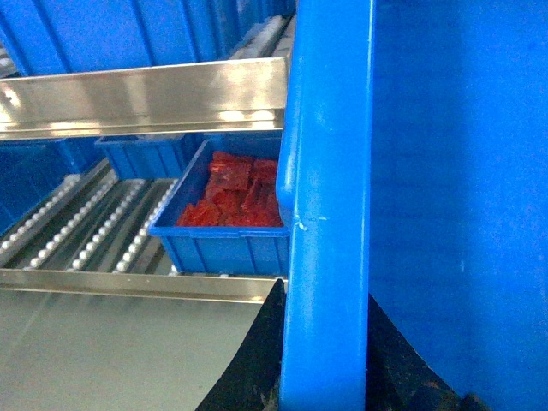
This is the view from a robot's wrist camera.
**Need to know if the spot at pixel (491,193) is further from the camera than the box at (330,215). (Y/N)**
Y

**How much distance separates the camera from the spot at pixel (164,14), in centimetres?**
46.6 cm, roughly.

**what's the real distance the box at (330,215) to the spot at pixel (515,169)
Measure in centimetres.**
The distance is about 21.2 cm.

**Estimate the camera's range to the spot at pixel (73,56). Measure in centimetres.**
I'd estimate 52.3 cm.

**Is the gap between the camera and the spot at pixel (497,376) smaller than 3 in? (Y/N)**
N

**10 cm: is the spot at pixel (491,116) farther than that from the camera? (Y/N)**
Y

